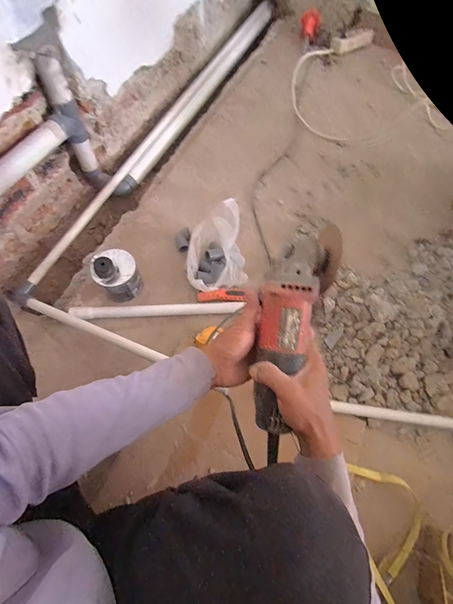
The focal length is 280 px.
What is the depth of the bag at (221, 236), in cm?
69.0
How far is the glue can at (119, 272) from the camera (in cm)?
65.1
